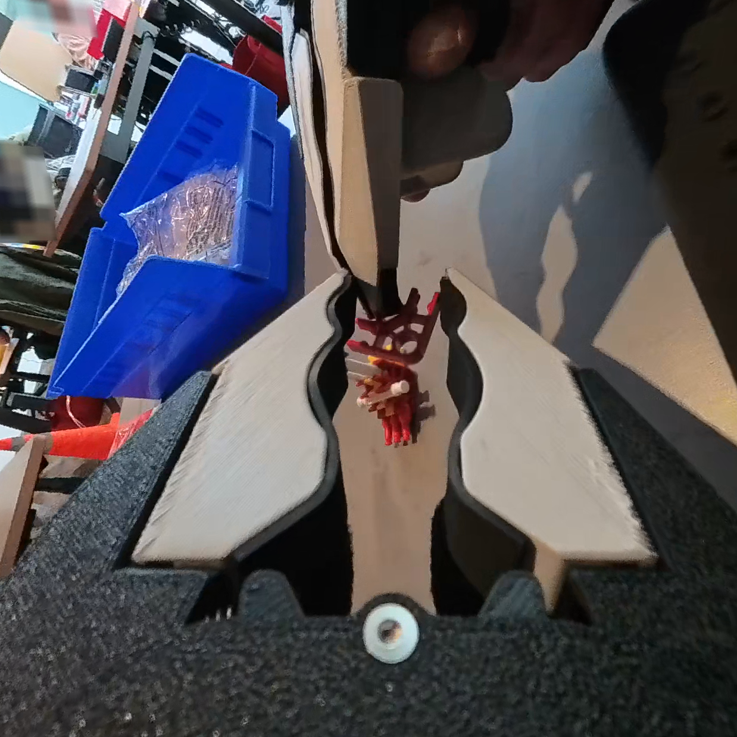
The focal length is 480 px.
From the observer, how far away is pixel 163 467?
0.08 m

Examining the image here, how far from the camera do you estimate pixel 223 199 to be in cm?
42.0

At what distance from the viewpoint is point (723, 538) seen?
0.06 m

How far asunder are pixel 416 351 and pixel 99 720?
0.377 ft

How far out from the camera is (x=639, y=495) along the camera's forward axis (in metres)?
0.07

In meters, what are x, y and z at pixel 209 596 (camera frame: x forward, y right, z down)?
(0.064, -0.019, 0.027)

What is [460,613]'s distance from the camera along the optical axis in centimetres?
19.7

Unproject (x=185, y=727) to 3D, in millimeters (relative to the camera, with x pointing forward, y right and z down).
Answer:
(49, -17, 33)

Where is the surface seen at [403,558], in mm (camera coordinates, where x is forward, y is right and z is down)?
(227, 17, 84)

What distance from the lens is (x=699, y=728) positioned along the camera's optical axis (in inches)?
1.80

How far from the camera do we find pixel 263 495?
0.241 feet

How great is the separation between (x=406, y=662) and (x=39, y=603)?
45 mm

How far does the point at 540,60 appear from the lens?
15.7 cm

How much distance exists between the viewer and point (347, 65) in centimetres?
11.3
